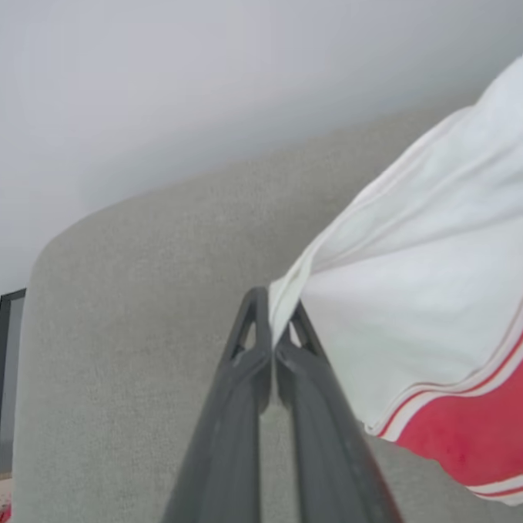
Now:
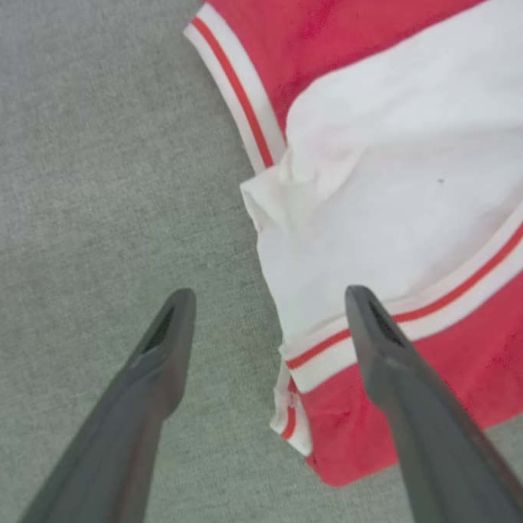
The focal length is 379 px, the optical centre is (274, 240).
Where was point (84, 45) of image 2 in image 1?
[296, 258]
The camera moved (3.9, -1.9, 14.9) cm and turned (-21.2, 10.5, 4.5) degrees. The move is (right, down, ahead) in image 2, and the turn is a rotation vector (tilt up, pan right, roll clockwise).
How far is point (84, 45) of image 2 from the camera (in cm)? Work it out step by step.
In image 1: (296, 258)
Lens distortion: small
Corrected for the turn = (296, 258) rotated by (21.2, -10.5, -4.5) degrees = (220, 114)
Parallax in x = 220 − 84 = 136 px
Pixels from centre = 220 − 274 = -54 px
Depth = (focal length × move right − pixels from centre × move ahead) ÷ parallax = (379 × 3.9 − (-54) × 14.9) ÷ 136 = (1478.1 − (-804.6)) ÷ 136 = 2282.7 ÷ 136 = 16.8 cm
